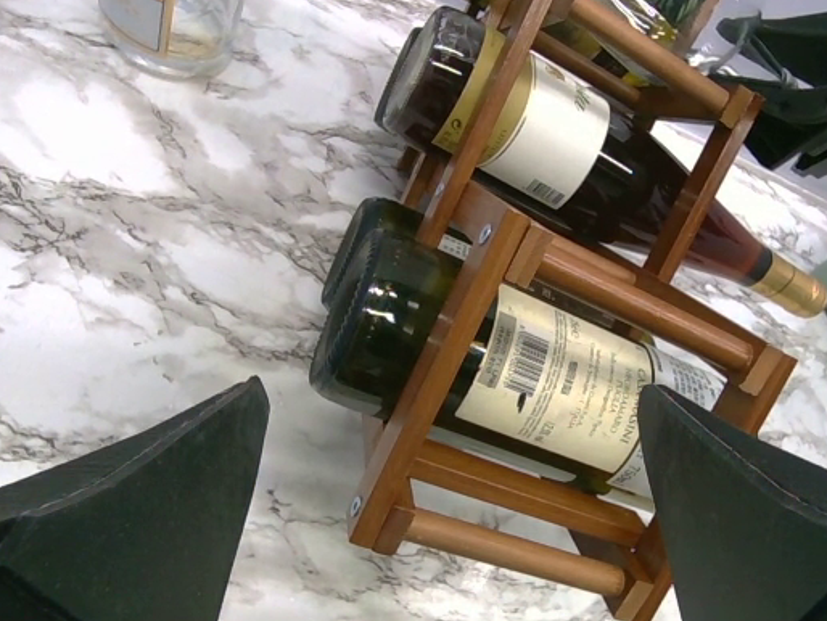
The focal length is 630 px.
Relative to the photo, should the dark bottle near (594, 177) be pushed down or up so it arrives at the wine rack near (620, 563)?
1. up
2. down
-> 2
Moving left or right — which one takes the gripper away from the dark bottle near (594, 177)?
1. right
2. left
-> 2
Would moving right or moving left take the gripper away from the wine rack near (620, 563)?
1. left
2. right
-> 1
